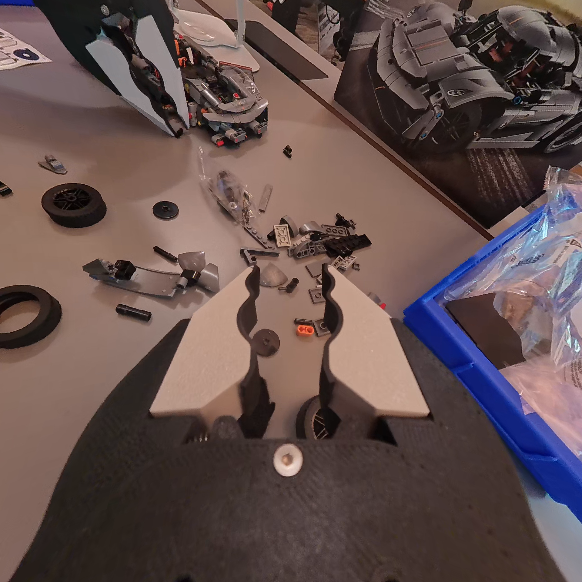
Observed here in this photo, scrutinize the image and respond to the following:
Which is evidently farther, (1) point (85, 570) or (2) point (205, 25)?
(2) point (205, 25)

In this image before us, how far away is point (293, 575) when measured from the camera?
37 millimetres

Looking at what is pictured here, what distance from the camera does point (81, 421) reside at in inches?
6.15

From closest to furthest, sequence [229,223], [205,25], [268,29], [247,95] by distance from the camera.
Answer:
1. [229,223]
2. [247,95]
3. [205,25]
4. [268,29]

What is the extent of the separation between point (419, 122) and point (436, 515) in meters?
0.504

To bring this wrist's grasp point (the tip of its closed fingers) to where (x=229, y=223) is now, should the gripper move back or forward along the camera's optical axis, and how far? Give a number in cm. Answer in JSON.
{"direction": "forward", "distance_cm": 11.5}

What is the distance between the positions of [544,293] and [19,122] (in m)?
0.532

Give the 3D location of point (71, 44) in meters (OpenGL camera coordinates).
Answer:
(-0.193, 0.216, -0.214)

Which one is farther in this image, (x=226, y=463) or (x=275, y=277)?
(x=275, y=277)

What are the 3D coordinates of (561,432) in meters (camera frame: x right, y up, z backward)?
(0.201, -0.105, -0.182)

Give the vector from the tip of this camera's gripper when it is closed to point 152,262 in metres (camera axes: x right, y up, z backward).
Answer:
(-0.126, 0.011, -0.069)

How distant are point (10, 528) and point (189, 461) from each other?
6.88 inches

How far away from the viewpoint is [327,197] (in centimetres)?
33.1

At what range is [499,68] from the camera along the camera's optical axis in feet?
1.000

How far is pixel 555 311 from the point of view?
0.197 meters

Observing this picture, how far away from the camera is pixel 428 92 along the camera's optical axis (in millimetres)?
369

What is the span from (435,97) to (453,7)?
91 mm

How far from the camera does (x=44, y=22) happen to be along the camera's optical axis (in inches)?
14.21

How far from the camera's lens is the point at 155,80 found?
0.309m

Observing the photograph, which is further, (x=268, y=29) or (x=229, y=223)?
(x=268, y=29)

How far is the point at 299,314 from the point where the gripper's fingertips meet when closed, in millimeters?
89

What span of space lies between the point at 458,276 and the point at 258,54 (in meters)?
0.597

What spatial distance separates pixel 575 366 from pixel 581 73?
0.312m

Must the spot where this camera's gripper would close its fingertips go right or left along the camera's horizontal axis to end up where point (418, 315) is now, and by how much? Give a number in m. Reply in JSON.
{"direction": "right", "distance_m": 0.114}

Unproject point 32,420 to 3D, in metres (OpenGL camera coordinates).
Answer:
(-0.159, -0.080, -0.150)

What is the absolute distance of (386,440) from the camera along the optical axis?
61mm

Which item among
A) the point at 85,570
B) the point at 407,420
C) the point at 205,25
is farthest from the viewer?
the point at 205,25
